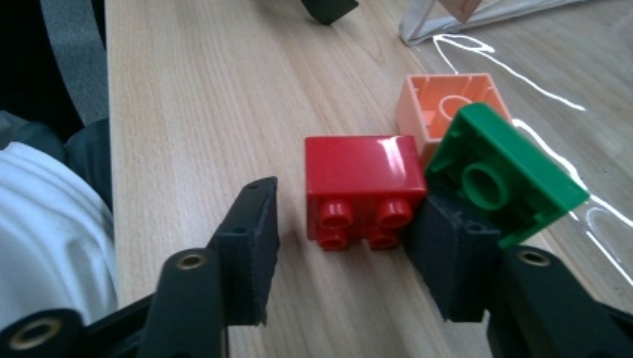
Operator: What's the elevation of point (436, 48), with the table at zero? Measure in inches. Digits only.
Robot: 0.0
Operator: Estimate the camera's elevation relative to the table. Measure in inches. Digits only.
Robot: 4.1
